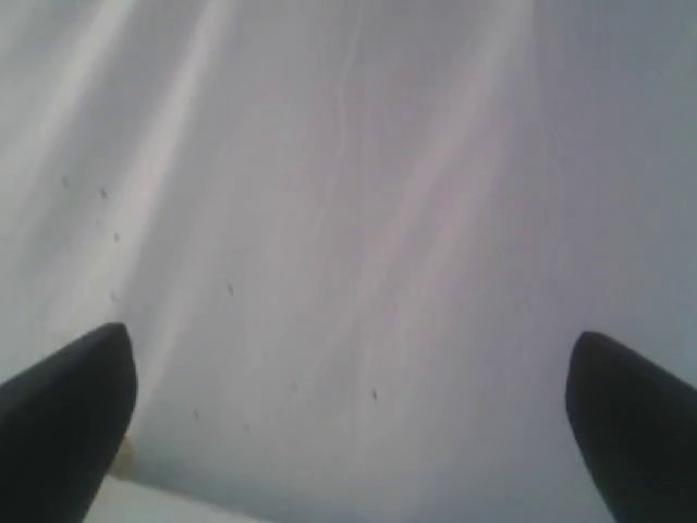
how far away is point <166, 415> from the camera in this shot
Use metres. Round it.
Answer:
approx. 0.60 metres
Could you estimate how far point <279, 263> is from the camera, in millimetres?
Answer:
approx. 551 millimetres
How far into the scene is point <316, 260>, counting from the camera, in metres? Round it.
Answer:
approx. 0.54 metres
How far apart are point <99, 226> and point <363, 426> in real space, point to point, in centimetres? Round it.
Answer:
approx. 38 centimetres
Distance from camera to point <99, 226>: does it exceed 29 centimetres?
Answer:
yes
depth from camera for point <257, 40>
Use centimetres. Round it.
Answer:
approx. 56 centimetres
